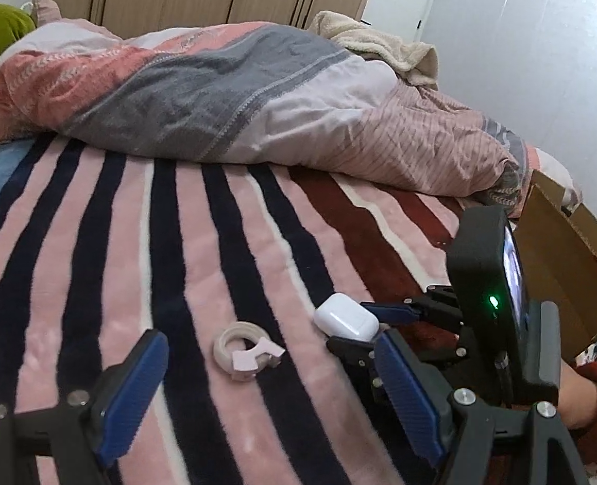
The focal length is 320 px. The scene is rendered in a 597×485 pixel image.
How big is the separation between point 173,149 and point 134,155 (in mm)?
58

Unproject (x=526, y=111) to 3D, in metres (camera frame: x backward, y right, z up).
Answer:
(-1.701, 1.666, 0.940)

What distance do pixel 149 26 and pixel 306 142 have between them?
5.566 ft

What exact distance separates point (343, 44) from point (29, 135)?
2.524 ft

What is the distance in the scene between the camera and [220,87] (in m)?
0.395

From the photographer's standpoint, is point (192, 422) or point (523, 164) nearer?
point (192, 422)

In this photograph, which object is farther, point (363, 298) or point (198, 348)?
point (363, 298)

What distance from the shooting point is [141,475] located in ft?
0.414

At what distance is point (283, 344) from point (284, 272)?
7.6 centimetres

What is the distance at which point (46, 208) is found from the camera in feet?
0.823

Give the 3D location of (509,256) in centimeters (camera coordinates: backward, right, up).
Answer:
(-14.1, 11.3, -0.7)

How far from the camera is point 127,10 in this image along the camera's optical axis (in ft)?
4.058

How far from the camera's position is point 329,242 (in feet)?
1.119

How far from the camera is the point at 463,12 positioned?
1950 mm

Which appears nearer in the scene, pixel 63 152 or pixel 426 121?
pixel 63 152

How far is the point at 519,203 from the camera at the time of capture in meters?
0.626

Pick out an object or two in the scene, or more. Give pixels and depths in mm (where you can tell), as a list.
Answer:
- open cardboard box (575, 265)
- bunched quilt (232, 95): 386 mm

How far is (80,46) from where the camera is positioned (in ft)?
1.092
